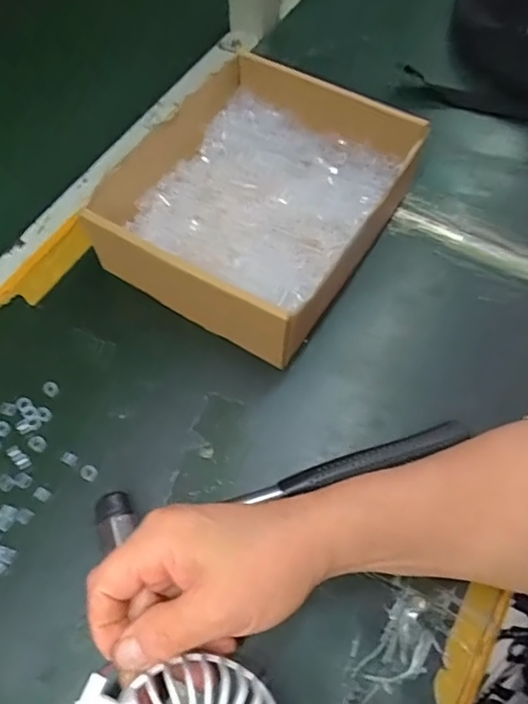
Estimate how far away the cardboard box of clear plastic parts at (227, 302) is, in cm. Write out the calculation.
Endpoints: (317, 78), (177, 313)
Physical size: about 21.0 cm
Apparent size = sqrt((317 - 177)^2 + (313 - 78)^2) = 274 px
Focal length: about 550 px
Distance = focal length * physical size / apparent size = 550 * 21.0 / 274 = 42.2 cm
